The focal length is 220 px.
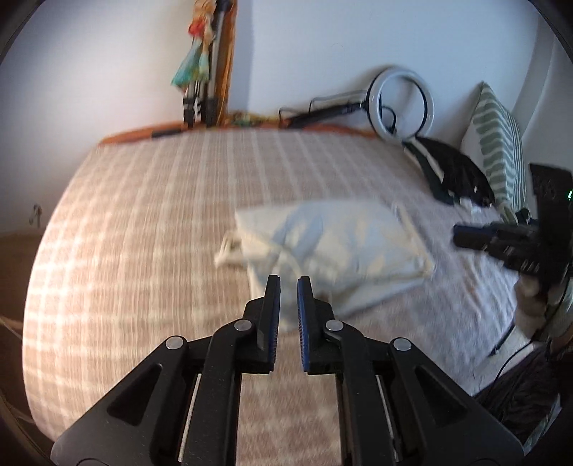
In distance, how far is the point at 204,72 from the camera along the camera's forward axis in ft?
1.082

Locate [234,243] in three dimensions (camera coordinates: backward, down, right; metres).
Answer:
(-0.277, 0.018, -0.065)

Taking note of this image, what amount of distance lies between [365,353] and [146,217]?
331 mm

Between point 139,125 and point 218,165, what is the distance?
10.92 inches

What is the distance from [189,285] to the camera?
23.9cm

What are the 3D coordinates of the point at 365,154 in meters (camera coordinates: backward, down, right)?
(-0.519, -0.190, 0.204)

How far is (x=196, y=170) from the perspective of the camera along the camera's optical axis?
1.214 feet

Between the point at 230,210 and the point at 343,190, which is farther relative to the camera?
the point at 343,190

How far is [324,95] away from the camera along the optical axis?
492mm

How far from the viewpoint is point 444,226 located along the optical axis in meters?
0.399

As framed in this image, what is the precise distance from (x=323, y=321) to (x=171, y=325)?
0.197 metres

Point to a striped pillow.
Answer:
(501, 143)

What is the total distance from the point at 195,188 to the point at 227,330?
0.313 meters

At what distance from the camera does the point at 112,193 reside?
30.0cm

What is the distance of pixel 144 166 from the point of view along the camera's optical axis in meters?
0.355

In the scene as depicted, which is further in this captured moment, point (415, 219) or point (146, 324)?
point (415, 219)

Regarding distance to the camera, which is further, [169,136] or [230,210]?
[169,136]

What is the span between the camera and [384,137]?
554 mm
